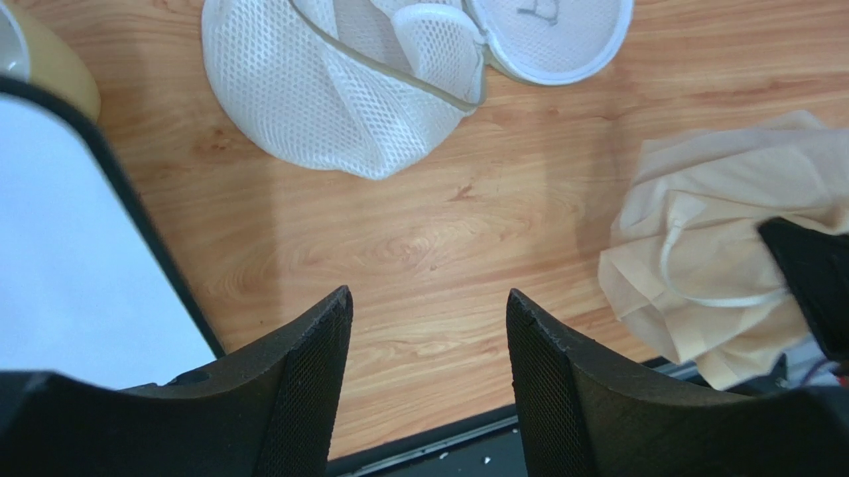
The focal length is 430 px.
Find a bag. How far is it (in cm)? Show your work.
Position in the image: (691, 282)
Endpoints: (678, 362), (772, 121)
Size in pixels = sqrt((772 - 678)**2 + (362 - 121)**2) = 259 px
Real size ~ 17.1 cm
Distance = focal length * real size / size in pixels = 430 * 17.1 / 259 = 28.4 cm
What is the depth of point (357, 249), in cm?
35.2
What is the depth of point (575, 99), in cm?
38.8
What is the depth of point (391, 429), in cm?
37.8
